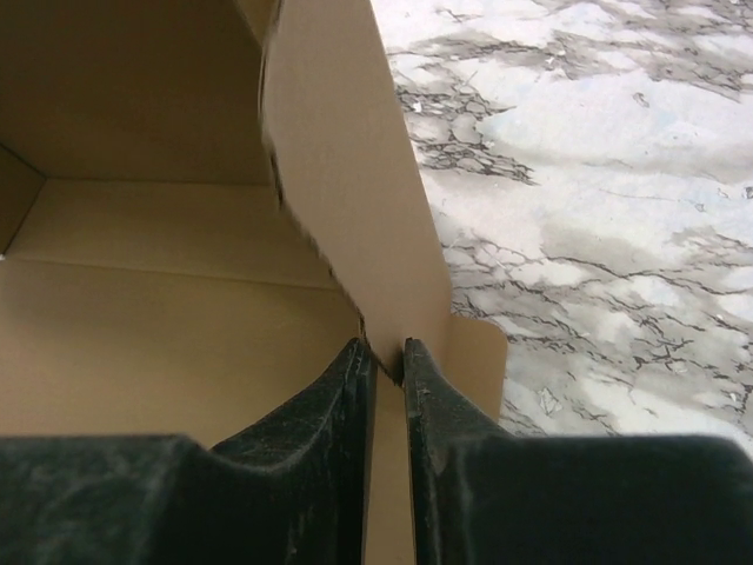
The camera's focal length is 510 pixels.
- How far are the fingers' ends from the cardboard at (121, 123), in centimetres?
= 18.5
